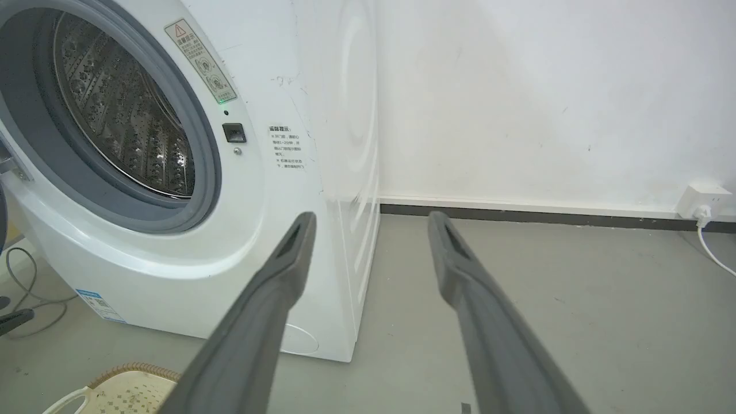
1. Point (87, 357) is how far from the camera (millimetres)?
It's roughly 599 millimetres from the lens.
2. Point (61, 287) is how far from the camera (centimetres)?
77.0 centimetres or so.
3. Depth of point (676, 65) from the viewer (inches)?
It's about 23.6 inches away.
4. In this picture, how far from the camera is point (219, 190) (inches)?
It's about 14.6 inches away.
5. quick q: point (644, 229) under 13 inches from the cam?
no
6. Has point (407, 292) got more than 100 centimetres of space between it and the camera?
no
